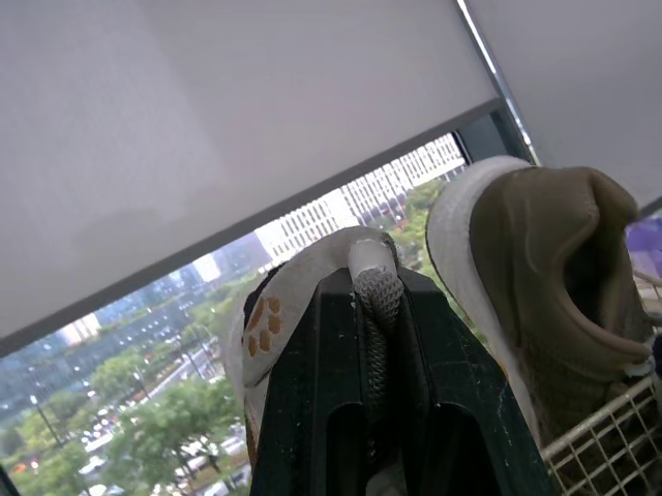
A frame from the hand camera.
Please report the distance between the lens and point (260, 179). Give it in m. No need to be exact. The camera is 0.87 m from point (260, 179).
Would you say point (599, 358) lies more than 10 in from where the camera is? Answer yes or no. no
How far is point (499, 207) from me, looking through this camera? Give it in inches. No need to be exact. Somewhere near 8 in.
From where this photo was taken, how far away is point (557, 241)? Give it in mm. 163 mm or so.
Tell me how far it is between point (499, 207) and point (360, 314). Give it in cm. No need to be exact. That's roughly 14 cm.
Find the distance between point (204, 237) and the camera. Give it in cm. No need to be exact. About 84 cm from the camera.
